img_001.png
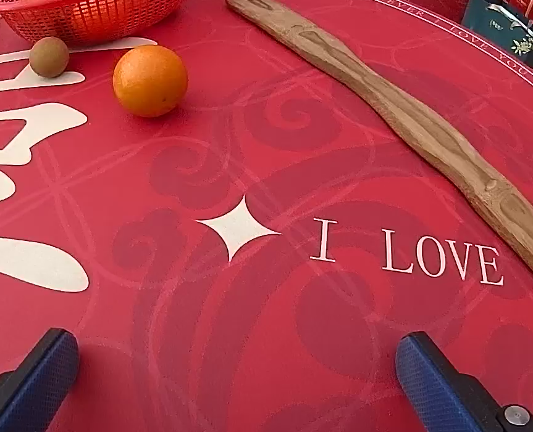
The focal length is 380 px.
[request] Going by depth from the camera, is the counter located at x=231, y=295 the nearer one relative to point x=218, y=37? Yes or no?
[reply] Yes
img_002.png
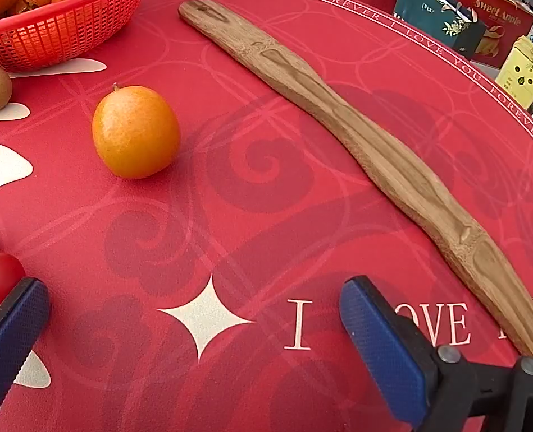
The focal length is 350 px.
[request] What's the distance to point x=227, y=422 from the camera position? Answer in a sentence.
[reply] The distance from the camera to point x=227, y=422 comes out to 3.8 inches.
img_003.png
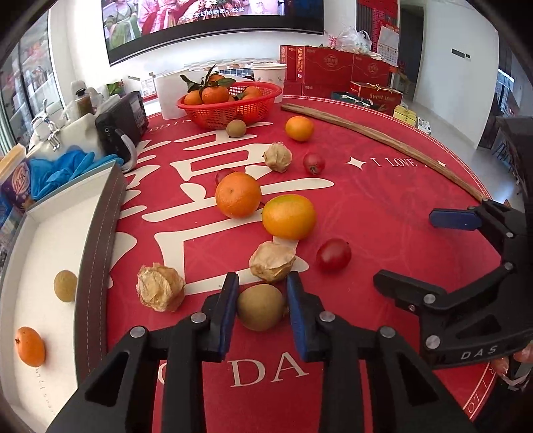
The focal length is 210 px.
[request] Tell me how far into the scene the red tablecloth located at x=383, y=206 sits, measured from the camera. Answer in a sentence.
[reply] In camera coordinates, the red tablecloth located at x=383, y=206 has a depth of 6.7 inches.
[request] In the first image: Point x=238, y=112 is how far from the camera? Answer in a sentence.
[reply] Seen from the camera, point x=238, y=112 lies at a depth of 7.1 inches.
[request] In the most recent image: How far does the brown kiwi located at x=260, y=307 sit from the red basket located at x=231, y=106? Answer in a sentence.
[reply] The Euclidean distance from the red basket located at x=231, y=106 to the brown kiwi located at x=260, y=307 measures 9.4 inches.
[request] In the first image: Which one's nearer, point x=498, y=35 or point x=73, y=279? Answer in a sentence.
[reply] The nearer to the camera, of point x=498, y=35 and point x=73, y=279, is point x=73, y=279.
